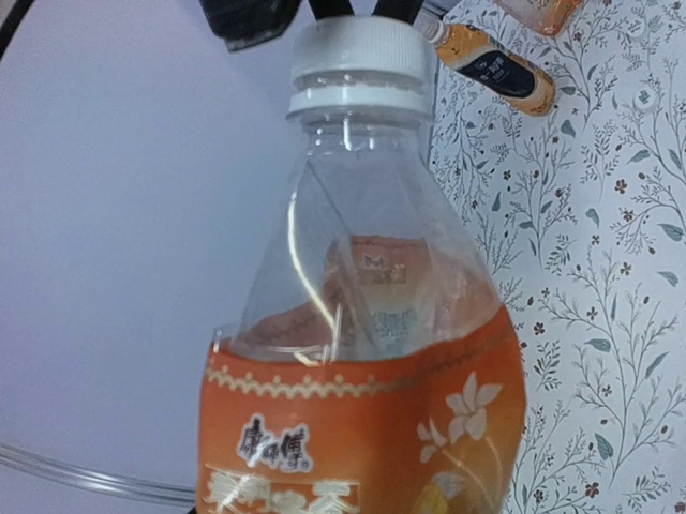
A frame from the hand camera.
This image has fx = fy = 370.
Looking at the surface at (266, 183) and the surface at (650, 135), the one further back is the surface at (266, 183).
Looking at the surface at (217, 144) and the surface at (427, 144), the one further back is the surface at (427, 144).
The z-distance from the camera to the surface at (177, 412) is 571 mm.
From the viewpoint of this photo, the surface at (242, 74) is 634 mm away.
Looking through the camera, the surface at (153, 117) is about 576 mm away.
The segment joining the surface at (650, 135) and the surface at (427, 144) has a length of 502 mm.
